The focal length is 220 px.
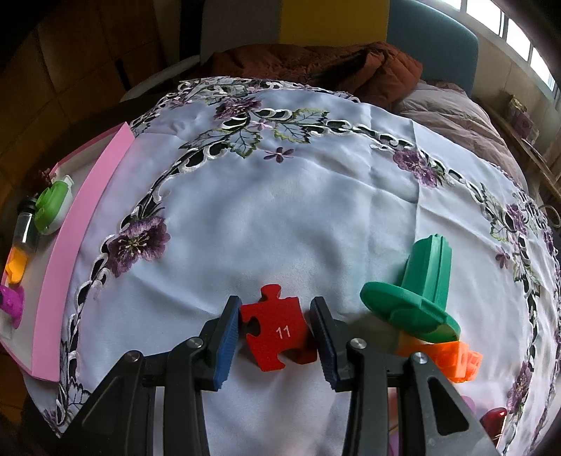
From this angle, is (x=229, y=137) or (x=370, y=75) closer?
(x=229, y=137)

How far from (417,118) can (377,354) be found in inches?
18.58

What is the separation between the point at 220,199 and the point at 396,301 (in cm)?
13.6

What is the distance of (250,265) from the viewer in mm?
133

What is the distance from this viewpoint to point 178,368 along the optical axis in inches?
2.39

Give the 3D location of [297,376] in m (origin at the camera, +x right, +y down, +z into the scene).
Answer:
(0.012, 0.071, 0.101)

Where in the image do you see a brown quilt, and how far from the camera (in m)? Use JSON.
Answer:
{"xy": [316, 67], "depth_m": 0.386}

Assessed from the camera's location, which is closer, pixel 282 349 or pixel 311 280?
pixel 282 349

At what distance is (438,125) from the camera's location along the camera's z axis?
0.29m

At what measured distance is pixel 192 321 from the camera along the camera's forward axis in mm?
114

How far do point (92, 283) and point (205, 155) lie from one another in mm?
152

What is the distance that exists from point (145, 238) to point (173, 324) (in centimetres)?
7.0

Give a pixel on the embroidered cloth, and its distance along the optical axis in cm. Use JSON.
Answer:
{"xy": [281, 196], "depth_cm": 15.9}

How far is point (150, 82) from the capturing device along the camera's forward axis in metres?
0.50

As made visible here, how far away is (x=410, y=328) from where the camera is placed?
0.328ft

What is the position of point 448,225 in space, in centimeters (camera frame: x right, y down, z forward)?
(15.8, -1.8, 15.0)

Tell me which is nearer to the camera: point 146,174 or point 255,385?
point 255,385

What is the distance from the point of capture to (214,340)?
0.08m

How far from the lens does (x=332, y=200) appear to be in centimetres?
15.8

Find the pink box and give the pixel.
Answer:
[81, 225]
